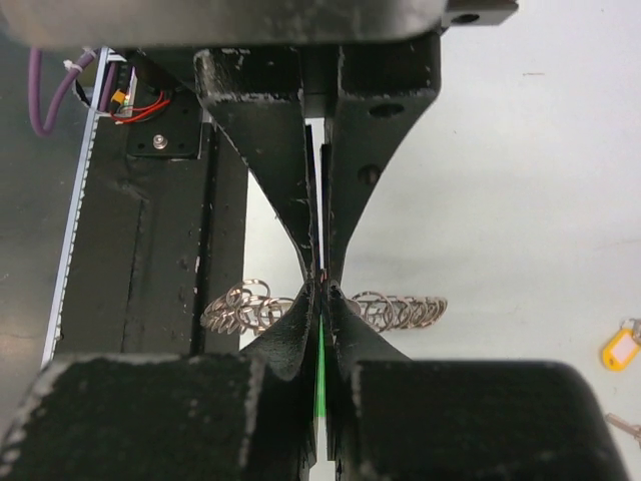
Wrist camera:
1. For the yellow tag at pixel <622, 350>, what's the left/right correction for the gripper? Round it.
right by 0.27 m
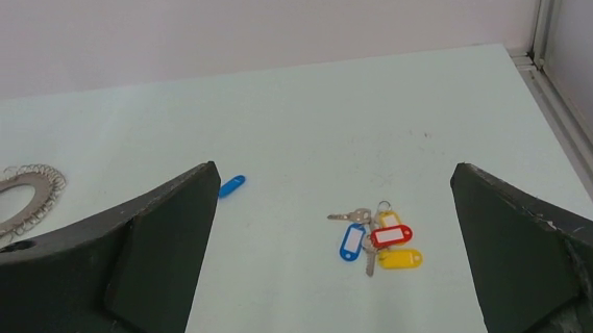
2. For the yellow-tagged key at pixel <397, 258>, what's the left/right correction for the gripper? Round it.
right by 0.07 m
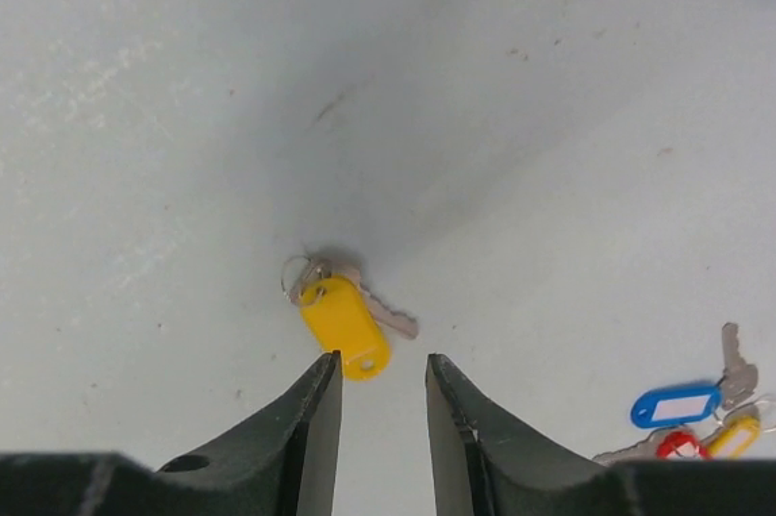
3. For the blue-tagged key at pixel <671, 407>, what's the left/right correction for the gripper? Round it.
right by 0.14 m
